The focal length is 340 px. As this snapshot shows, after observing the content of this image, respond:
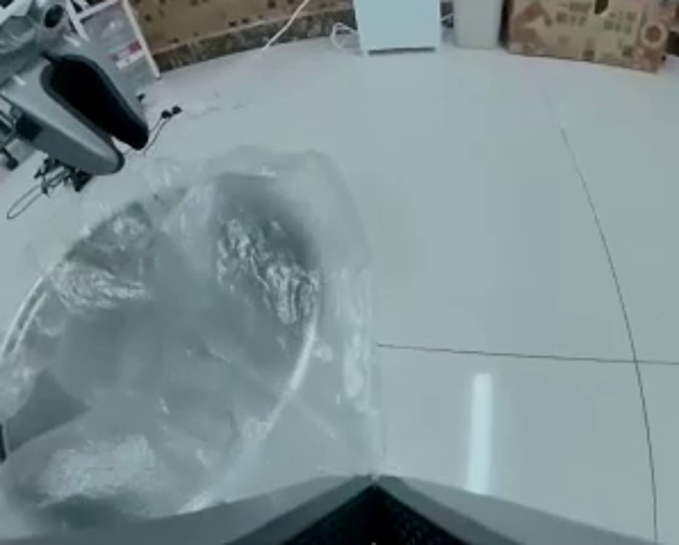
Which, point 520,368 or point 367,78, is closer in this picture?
point 520,368

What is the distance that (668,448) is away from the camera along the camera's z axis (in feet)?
0.924

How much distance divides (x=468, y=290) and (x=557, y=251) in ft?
0.578

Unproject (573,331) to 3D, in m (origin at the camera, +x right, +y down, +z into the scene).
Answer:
(0.327, 0.078, 0.412)

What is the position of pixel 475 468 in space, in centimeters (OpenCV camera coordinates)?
(15.4, 22.6, 33.8)

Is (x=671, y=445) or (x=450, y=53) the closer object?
(x=671, y=445)

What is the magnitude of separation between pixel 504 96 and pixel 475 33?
1.492ft

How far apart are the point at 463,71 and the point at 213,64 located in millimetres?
1262

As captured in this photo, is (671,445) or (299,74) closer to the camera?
(671,445)

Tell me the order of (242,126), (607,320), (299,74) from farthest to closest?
(299,74)
(242,126)
(607,320)

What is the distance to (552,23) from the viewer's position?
93.0 centimetres

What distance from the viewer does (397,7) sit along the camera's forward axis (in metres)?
1.055

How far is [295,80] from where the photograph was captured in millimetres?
1174

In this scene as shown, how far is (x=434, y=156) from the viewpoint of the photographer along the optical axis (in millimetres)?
722

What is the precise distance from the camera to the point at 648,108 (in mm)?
749

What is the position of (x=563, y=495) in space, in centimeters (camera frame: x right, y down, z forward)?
(25.2, 25.1, 29.2)

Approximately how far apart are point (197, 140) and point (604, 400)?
1.181m

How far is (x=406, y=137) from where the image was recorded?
2.582 feet

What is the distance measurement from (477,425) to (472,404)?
0.027 metres

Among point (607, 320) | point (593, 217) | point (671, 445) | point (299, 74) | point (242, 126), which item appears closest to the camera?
point (671, 445)

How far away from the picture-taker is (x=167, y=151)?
1029 mm

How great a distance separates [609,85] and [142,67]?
2.138 metres

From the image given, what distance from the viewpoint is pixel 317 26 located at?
149.7cm
